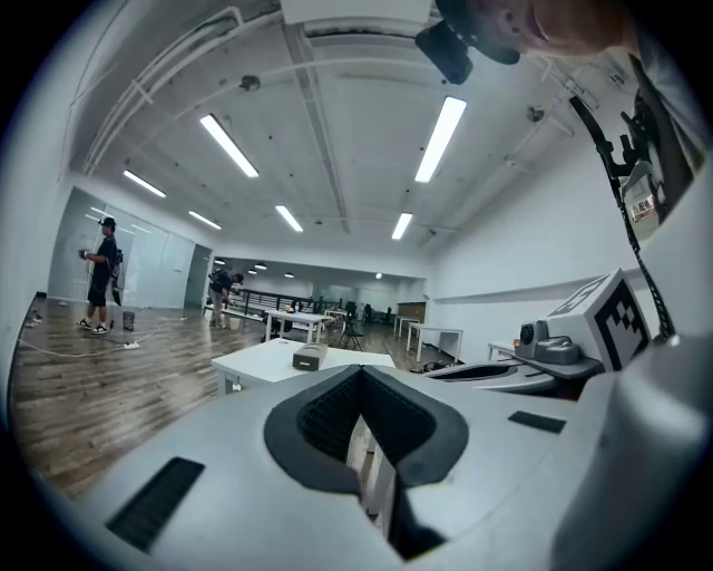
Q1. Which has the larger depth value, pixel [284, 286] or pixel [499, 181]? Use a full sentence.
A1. For pixel [284, 286] versus pixel [499, 181], the deeper object is pixel [284, 286].

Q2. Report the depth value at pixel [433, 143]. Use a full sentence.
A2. Pixel [433, 143] has a depth from the camera of 1.40m.

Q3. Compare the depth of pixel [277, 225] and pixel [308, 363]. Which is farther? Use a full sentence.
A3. Measured from the camera, the farther of pixel [277, 225] and pixel [308, 363] is pixel [277, 225].

